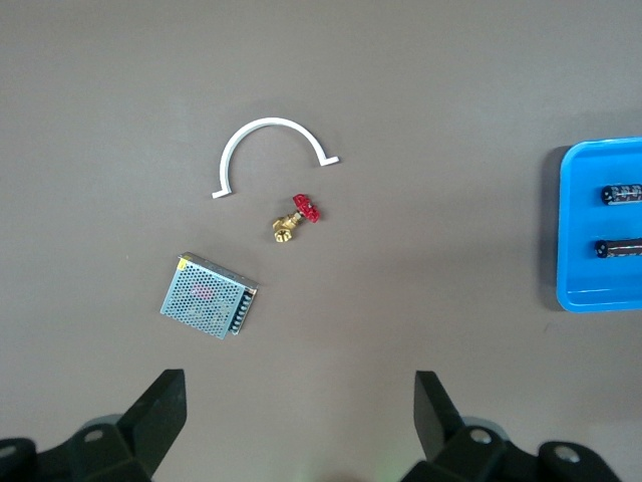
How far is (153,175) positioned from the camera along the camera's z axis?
0.61 m

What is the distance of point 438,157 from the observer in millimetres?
600

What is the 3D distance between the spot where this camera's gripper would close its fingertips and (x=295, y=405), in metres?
0.56

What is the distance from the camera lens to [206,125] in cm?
59.6

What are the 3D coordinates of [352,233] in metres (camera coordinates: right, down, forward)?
(0.045, -0.019, 0.623)

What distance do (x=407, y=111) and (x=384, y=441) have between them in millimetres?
561

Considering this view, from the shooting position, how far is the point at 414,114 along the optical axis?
1.934 feet

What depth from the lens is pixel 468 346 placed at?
65.4 centimetres

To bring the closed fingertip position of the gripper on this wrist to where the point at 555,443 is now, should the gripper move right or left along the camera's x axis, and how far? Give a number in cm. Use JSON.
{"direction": "right", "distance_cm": 7.0}

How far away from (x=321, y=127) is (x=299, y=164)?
0.07 m

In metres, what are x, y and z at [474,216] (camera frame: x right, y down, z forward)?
(0.239, -0.046, 0.615)

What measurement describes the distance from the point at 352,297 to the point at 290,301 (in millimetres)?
103

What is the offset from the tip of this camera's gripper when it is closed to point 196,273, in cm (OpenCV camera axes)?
(-18.9, -1.8, 43.9)

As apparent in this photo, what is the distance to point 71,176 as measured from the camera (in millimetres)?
613

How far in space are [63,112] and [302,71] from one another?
0.38 m

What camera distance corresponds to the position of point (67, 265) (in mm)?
639

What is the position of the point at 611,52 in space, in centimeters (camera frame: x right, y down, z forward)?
(42.4, -28.4, 57.0)

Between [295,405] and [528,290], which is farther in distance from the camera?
[295,405]

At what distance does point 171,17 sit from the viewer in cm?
57.0

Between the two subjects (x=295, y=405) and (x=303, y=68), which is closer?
(x=303, y=68)

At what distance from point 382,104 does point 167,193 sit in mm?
363

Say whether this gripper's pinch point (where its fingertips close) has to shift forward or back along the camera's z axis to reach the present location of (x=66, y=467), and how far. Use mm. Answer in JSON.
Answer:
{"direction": "back", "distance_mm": 67}

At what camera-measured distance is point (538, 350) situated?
653 millimetres

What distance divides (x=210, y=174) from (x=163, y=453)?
1.731ft

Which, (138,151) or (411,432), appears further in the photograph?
(411,432)
